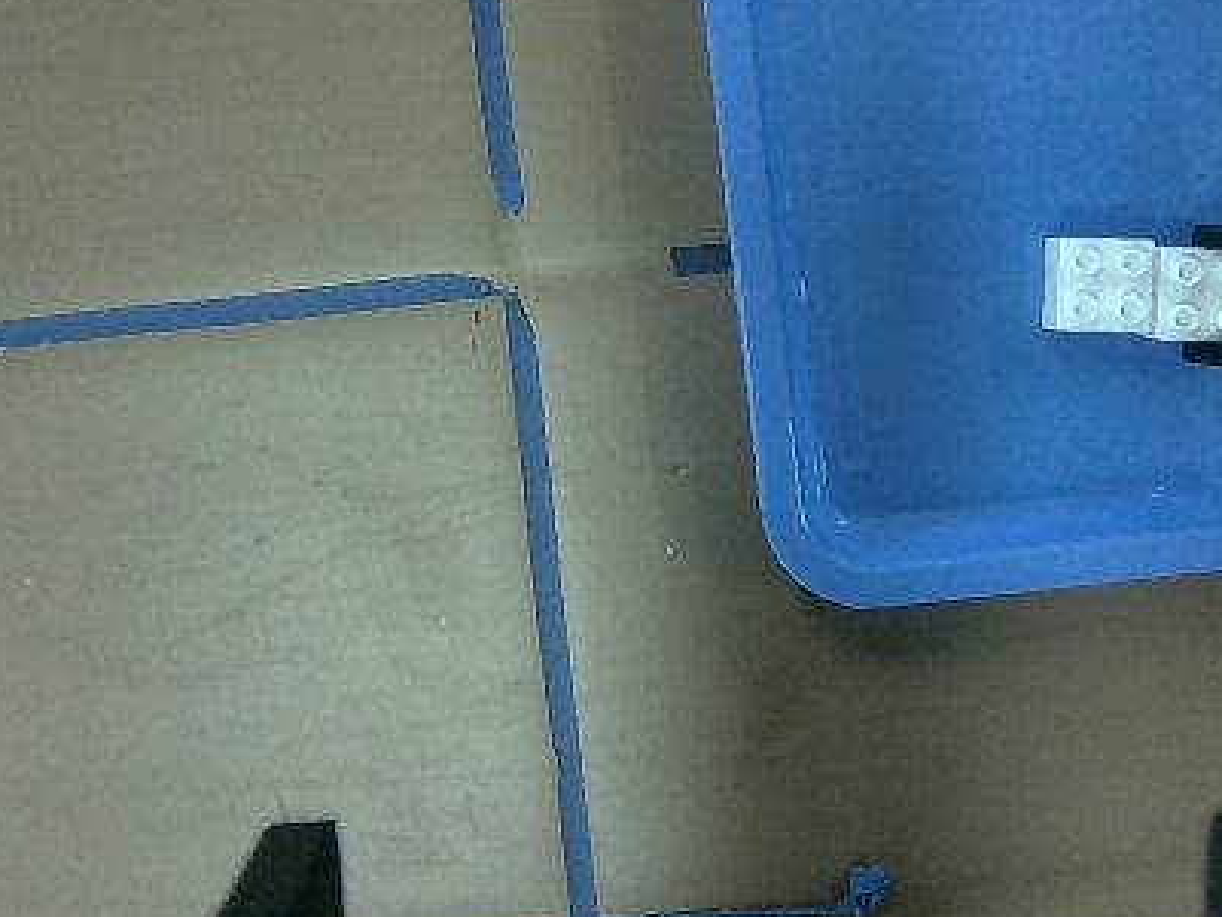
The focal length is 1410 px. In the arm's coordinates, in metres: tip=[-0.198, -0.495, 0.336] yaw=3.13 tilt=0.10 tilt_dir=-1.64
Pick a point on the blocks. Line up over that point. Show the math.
Blocks: pixel (1107, 287)
Going straight down, the gripper lands at: (711, 474)
Error right in the picture ~ 0.136 m
Error up in the picture ~ 0.065 m
Picture right, in the arm's axes = (cos(yaw), sin(yaw)) = (cos(3.13), sin(3.13)) = (-1.000, 0.012)
Picture up, in the arm's axes = (-sin(yaw), cos(yaw)) = (-0.012, -1.000)
Move = error right * picture right + error up * picture up = 0.136 * (-1.000, 0.012) + 0.065 * (-0.012, -1.000) = (-0.137, -0.063) m
Target = tip + move = (-0.198, -0.495) + (-0.137, -0.063) = (-0.335, -0.558) m
Distance to move = sqrt((-0.137)**2 + (-0.063)**2) = 0.151 m
Lined up to begin with (within 0.02 m)? 0.151 >= 0.02, so no
